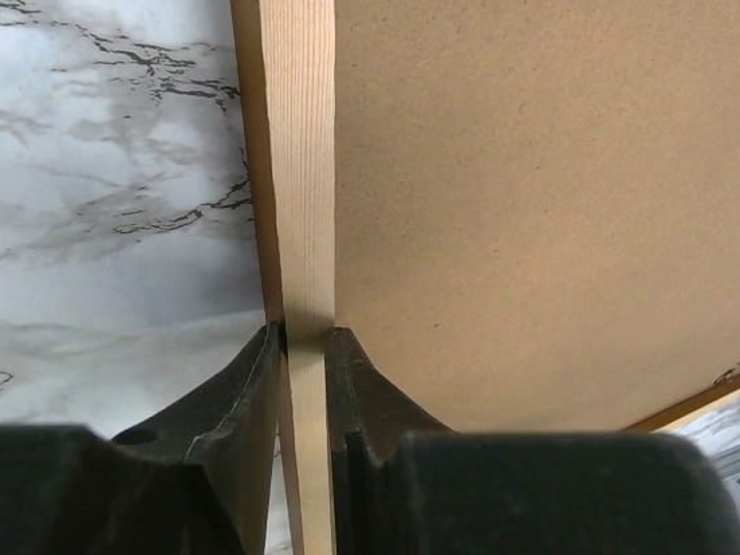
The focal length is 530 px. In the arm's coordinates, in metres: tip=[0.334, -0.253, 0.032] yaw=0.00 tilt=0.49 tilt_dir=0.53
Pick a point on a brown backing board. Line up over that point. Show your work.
Brown backing board: pixel (544, 126)
Going straight down, the gripper lands at: (305, 337)
Error right in the picture ≈ 0.075 m
Error up in the picture ≈ 0.049 m
Picture right, in the arm's axes = (cos(yaw), sin(yaw)) = (cos(0.00), sin(0.00)) = (1.000, 0.000)
Picture up, in the arm's axes = (-sin(yaw), cos(yaw)) = (0.000, 1.000)
Move = error right × picture right + error up × picture up = 0.075 × (1.000, 0.000) + 0.049 × (0.000, 1.000) = (0.075, 0.049) m
New position = tip + move = (0.334, -0.253) + (0.075, 0.049) = (0.409, -0.204) m
Length of the move = √(0.075² + 0.049²) = 0.090 m
Lined up before moving (within 0.02 m)? 0.090 ≥ 0.02, so no
